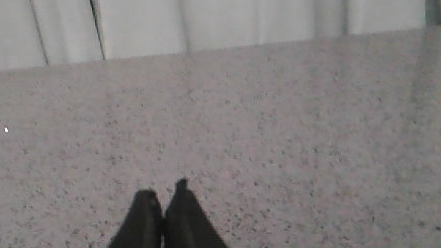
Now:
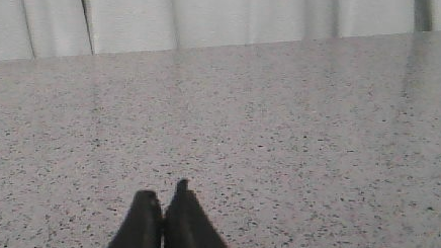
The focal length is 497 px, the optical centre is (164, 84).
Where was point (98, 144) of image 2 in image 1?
[113, 161]
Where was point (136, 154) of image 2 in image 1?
[150, 172]
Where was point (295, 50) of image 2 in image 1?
[305, 50]
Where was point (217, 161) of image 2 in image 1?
[230, 179]
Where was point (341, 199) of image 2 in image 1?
[350, 219]
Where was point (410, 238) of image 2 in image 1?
out of view
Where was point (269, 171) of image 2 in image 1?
[280, 189]
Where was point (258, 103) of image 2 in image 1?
[268, 113]
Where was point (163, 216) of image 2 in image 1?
on the gripper
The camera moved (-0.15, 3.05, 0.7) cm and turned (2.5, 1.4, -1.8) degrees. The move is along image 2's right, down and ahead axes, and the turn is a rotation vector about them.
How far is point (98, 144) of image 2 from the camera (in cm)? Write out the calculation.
Match in image 1: (113, 161)
Lens distortion: small
Corrected for the turn = (113, 161) rotated by (-2.5, -1.4, 1.8) degrees = (97, 182)
Parallax in y = 182 − 144 = 38 px
Pixels from centre = 182 − 84 = 98 px
Depth = (focal length × move down − pixels from centre × move ahead) ÷ parallax = (497 × 3.05 − 98 × 0.7) ÷ 38 = (1515.85 − 68.6) ÷ 38 = 1447.25 ÷ 38 = 38.1 cm
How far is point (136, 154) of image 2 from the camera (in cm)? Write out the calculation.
Match in image 1: (150, 172)
Lens distortion: small
Corrected for the turn = (150, 172) rotated by (-2.5, -1.4, 1.8) degrees = (135, 194)
Parallax in y = 194 − 154 = 40 px
Pixels from centre = 194 − 84 = 110 px
Depth = (focal length × move down − pixels from centre × move ahead) ÷ parallax = (497 × 3.05 − 110 × 0.7) ÷ 40 = (1515.85 − 77) ÷ 40 = 1438.85 ÷ 40 = 36.0 cm
